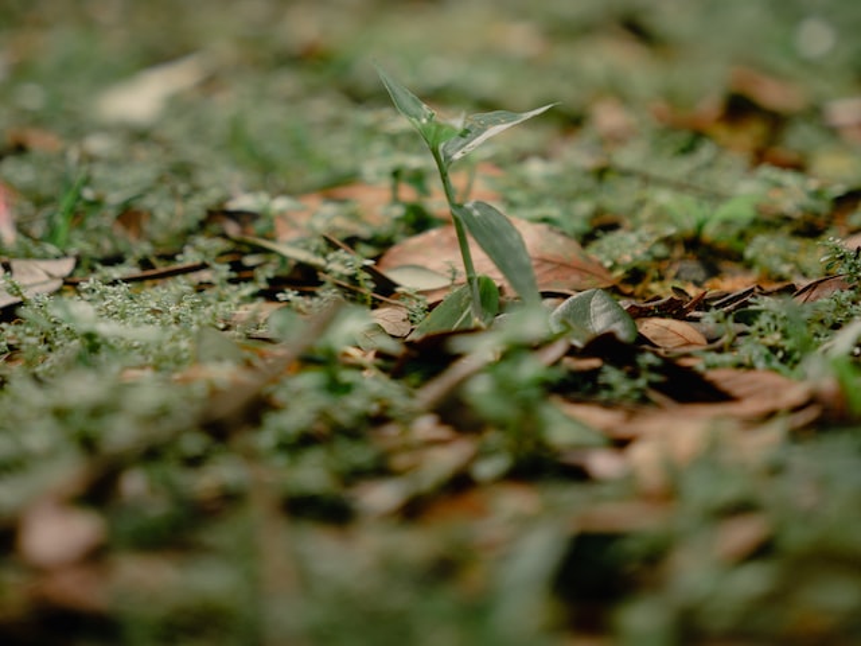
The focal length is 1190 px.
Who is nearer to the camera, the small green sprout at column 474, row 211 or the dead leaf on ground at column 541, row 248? small green sprout
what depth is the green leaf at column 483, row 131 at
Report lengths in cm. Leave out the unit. 40.2
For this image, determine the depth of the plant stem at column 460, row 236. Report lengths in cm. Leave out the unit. 39.9
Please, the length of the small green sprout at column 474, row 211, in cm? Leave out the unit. 8.9
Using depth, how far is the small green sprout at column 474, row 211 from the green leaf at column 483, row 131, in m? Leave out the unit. 0.032
